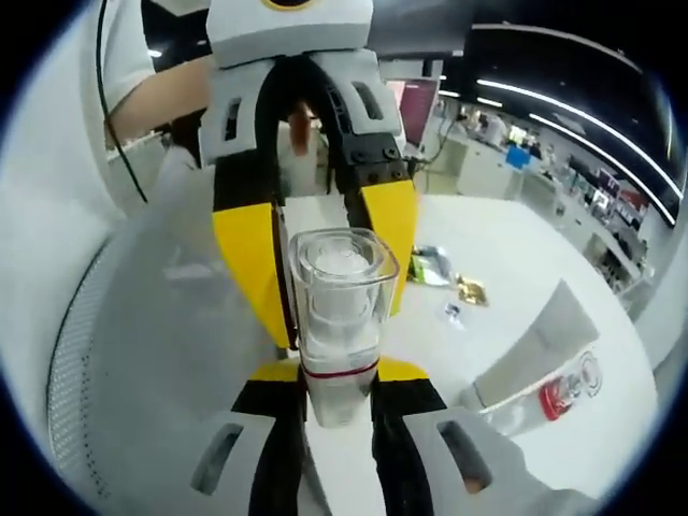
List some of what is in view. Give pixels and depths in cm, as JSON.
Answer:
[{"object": "bottle", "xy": [338, 323], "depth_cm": 6.2}]

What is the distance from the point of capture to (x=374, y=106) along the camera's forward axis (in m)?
0.082

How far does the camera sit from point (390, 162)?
7.8 cm

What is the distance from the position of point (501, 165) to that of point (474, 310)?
2494 mm

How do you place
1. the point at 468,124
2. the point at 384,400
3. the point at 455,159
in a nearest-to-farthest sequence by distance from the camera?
the point at 384,400
the point at 455,159
the point at 468,124

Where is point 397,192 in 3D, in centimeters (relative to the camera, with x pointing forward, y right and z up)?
(7.6, 2.0, 2.3)

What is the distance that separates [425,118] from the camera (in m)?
0.516

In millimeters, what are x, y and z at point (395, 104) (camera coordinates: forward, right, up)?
(82, 25, 69)

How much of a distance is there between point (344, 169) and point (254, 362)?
25.7cm

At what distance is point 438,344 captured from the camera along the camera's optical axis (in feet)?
0.931

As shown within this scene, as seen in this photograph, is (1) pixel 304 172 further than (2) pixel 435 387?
Yes

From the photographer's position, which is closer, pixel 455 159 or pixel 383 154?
pixel 383 154

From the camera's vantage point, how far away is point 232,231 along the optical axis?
2.62 inches

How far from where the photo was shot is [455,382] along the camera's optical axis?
0.238 m

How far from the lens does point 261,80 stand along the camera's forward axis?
3.01 inches

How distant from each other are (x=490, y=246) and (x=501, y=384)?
43.4 cm

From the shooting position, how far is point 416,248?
451 millimetres

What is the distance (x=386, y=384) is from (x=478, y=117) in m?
5.503
